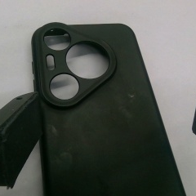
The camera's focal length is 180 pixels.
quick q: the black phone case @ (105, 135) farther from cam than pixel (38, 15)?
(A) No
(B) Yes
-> (A) No
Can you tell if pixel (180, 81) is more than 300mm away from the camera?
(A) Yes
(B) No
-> (B) No
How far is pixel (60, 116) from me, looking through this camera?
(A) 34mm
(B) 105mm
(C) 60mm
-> (B) 105mm
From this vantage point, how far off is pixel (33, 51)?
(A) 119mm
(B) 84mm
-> (A) 119mm
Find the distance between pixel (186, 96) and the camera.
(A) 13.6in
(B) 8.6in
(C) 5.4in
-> (C) 5.4in
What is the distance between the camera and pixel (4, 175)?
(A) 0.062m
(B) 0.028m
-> (A) 0.062m
